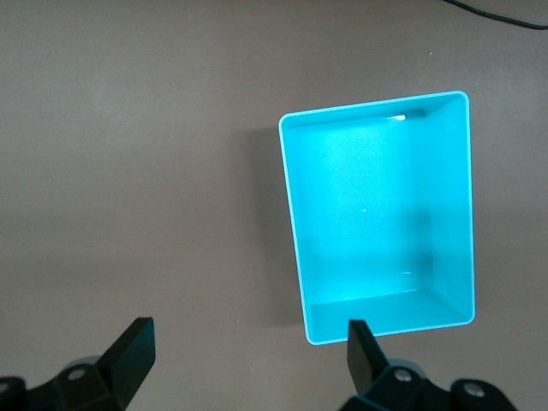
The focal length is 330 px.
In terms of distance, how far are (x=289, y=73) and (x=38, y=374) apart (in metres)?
0.666

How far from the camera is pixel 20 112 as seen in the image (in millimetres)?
499

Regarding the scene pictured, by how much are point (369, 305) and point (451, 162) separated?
9.81 inches

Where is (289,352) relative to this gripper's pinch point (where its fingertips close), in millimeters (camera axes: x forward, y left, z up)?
(409, -35, -193)

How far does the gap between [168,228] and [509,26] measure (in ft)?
1.966

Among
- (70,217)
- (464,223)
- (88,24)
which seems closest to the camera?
(464,223)

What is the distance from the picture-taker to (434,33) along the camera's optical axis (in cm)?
48.4

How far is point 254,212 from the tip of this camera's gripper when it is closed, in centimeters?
36.9

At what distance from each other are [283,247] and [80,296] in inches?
13.88

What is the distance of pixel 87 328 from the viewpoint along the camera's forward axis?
22.14 inches

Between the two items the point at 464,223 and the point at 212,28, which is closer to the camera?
the point at 464,223

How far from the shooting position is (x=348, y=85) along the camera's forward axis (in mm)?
496

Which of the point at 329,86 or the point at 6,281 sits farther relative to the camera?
the point at 6,281

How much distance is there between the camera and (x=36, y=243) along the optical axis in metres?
0.535

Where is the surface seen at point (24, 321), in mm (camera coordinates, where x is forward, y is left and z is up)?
(559, 428, -195)

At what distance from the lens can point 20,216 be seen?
0.527 meters

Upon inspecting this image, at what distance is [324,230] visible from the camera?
532 millimetres

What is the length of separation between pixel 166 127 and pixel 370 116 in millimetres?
308

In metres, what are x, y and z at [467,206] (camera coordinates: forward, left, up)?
(0.413, -0.240, 0.000)

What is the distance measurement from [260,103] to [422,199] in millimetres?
293

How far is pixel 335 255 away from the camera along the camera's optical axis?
1.769ft

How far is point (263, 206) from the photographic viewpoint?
527 millimetres

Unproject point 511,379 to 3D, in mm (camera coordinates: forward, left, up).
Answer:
(583, -418, -307)

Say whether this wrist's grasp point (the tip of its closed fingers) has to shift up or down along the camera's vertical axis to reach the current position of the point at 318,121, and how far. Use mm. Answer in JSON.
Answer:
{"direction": "up", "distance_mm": 182}

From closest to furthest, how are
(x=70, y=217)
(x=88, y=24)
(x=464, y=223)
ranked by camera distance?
1. (x=464, y=223)
2. (x=88, y=24)
3. (x=70, y=217)

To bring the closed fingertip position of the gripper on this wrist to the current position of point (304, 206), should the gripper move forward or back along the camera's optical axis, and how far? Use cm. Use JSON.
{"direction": "forward", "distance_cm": 36.1}

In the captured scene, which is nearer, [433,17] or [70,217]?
[433,17]
